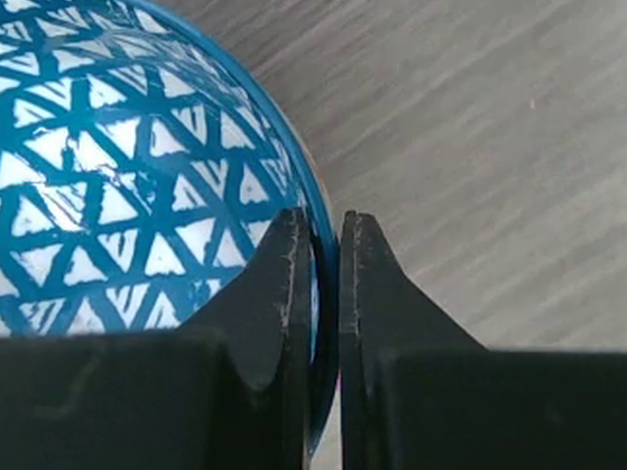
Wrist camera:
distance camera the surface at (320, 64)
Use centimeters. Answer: 20.1 cm from the camera.
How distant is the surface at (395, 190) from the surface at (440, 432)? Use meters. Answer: 0.168 m
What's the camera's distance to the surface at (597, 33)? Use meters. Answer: 0.185 m or so.
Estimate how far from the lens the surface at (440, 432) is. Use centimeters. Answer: Depth: 4.0 cm.
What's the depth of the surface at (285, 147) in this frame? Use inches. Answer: The depth is 5.3 in.
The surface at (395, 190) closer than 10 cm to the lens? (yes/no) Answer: No.
